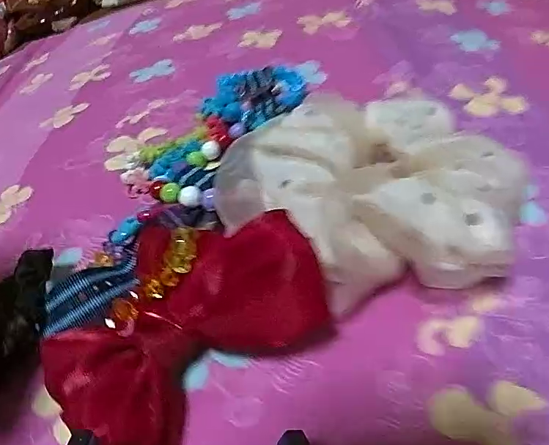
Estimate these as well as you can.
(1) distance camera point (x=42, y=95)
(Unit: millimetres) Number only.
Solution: 391
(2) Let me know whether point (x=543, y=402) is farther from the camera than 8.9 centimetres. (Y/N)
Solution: Y.
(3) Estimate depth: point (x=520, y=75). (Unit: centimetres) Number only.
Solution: 26.5
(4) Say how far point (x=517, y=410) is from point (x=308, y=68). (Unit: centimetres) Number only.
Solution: 24.6
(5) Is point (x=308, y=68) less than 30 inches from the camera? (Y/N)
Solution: Y.
